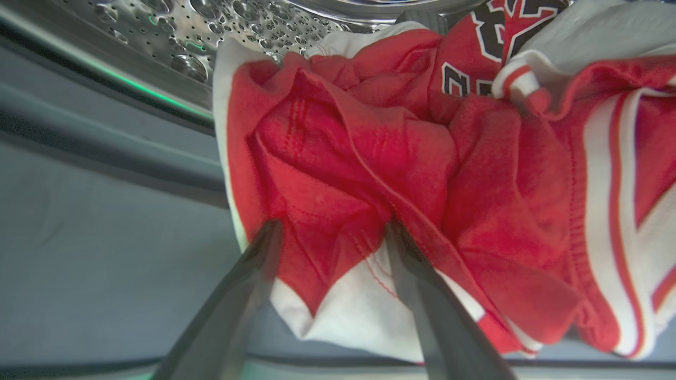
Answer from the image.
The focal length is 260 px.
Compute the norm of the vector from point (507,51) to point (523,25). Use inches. 0.9 inches
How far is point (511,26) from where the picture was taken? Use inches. 5.8 inches
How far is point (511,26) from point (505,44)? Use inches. 0.6 inches
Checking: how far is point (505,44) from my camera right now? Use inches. 5.7 inches
